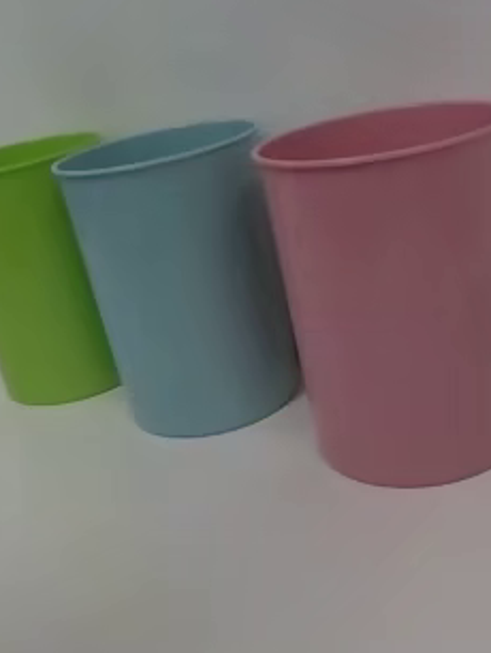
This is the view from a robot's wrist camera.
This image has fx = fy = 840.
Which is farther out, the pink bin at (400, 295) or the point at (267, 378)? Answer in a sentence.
The point at (267, 378) is more distant.
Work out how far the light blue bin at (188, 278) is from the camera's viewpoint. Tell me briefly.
Close to 62.8 cm.
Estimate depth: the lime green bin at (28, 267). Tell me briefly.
Somewhere near 74.6 cm.
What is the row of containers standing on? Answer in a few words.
a plain pale surface
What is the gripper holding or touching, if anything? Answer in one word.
Nothing
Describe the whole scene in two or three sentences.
Three round, open-topped bins stand in a row on a pale surface in front of a plain light wall. From left to right they are lime green, light blue and pink. The green and pink bins are partly cut off by the sides of the photo.
